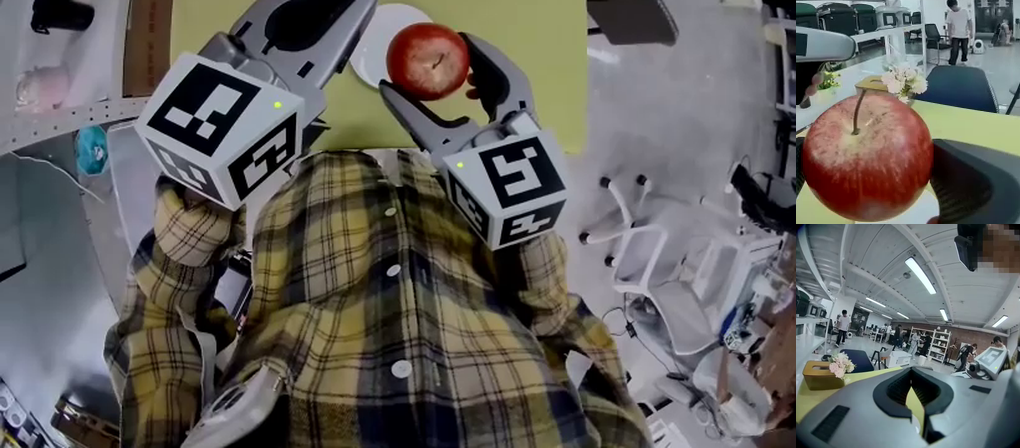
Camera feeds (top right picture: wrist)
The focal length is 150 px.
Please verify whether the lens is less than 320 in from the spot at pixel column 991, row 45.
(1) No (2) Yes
(2) Yes
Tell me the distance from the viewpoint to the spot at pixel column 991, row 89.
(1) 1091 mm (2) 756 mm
(2) 756 mm
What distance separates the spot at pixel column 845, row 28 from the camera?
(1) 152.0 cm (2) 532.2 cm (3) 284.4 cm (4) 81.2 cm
(4) 81.2 cm
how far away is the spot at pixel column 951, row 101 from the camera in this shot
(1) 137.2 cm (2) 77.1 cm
(2) 77.1 cm
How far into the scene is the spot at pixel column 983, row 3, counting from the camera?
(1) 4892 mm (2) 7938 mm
(1) 4892 mm
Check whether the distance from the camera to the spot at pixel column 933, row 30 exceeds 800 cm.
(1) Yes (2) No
(2) No
